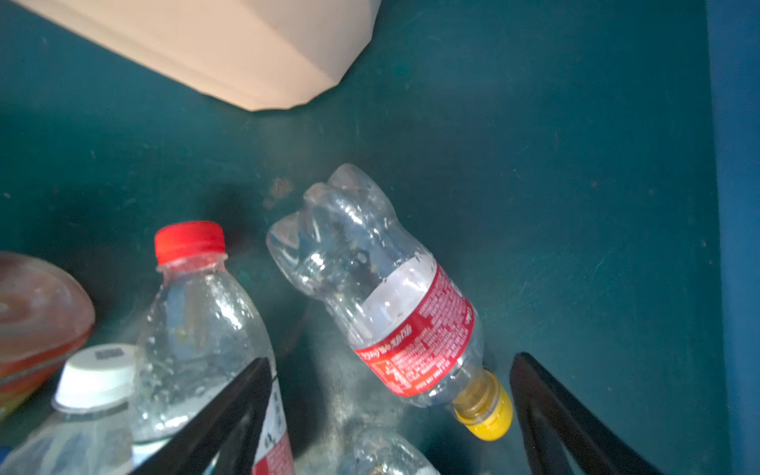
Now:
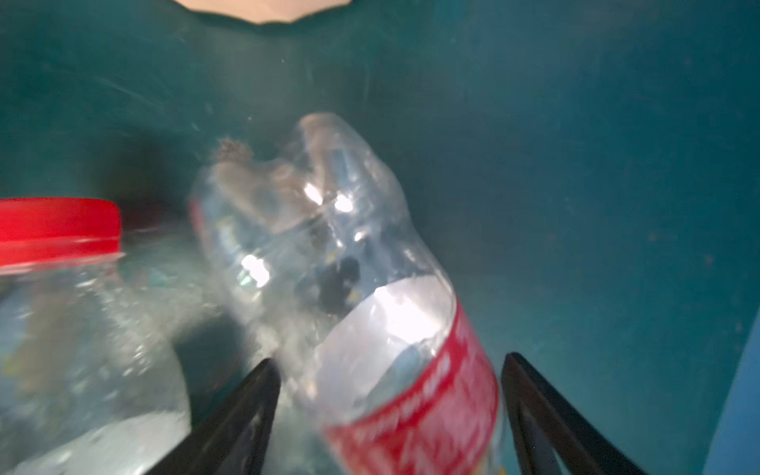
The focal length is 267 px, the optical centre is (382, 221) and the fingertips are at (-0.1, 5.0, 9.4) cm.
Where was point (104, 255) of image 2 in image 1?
[217, 254]
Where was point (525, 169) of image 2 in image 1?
[477, 157]
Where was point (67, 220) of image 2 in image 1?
[196, 233]
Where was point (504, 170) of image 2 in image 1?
[462, 161]
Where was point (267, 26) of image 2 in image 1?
[294, 109]
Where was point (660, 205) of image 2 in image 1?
[592, 159]
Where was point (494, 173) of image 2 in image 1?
[455, 165]
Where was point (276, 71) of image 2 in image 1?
[301, 132]
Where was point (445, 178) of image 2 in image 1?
[421, 176]
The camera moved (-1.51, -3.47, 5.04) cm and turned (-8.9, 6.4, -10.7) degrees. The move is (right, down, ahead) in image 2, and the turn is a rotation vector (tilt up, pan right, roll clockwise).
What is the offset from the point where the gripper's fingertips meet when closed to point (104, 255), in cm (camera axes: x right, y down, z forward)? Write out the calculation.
Same point in image 1: (217, 254)
Lens distortion: small
Without the rotation = (217, 254) rotated by (8.9, -6.4, 10.7) degrees = (173, 177)
Shift in y = 177 − 255 = -78 px
Pixels from centre = 177 − 221 = -44 px
Depth = (focal length × move down − pixels from centre × move ahead) ÷ shift = (267 × (-3.47) − (-44) × 5.04) ÷ (-78) = (-926.49 − (-221.76)) ÷ (-78) = -704.73 ÷ (-78) = 9.0 cm
Right of the camera = (x − centre x) × depth ÷ focal length = (104 − 382) × 9.0 ÷ 267 = -9.4 cm
Down from the camera = (y − centre y) × depth ÷ focal length = (255 − 221) × 9.0 ÷ 267 = 1.1 cm
Offset = (right, down, depth) − fingertips = (-9.4, 1.1, 9.0) − (-0.1, 5.0, 9.4) = (-9.3, -3.9, -0.4) cm
If I closed now, would that point be between the fingertips? no
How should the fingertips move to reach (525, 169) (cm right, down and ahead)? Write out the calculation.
Same point in image 1: (477, 157)
Lens distortion: small
Without the rotation = (477, 157) rotated by (8.9, -6.4, 10.7) degrees = (462, 131)
Shift in x = 462 − 525 = -63 px
Pixels from centre = 462 − 382 = 80 px
Depth = (focal length × move right − pixels from centre × move ahead) ÷ shift = (267 × (-1.51) − 80 × 5.04) ÷ (-63) = (-403.17 − 403.2) ÷ (-63) = -806.37 ÷ (-63) = 12.8 cm
Right of the camera ≈ 6.9 cm
Down from the camera ≈ -2.3 cm
Offset = (right, down, depth) − fingertips = (6.9, -2.3, 12.8) − (-0.1, 5.0, 9.4) = (7.0, -7.3, 3.4) cm
If I closed now, would that point be between the fingertips? no
